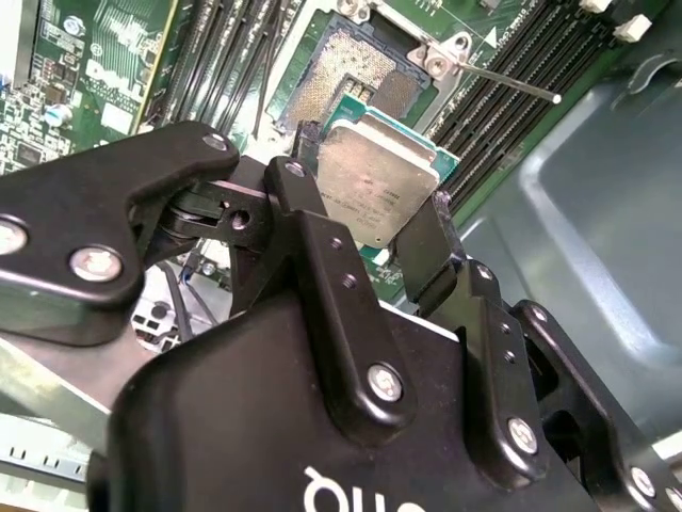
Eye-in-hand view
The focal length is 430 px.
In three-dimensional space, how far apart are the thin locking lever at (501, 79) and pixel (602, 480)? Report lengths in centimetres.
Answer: 12.7 centimetres
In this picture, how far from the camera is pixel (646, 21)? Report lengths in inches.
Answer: 6.4 inches
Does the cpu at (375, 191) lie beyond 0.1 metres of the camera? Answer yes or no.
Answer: yes
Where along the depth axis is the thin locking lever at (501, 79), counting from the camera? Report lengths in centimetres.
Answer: 15.1 centimetres
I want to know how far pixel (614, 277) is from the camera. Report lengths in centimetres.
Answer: 14.5 centimetres
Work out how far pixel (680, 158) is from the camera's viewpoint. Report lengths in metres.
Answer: 0.143 metres
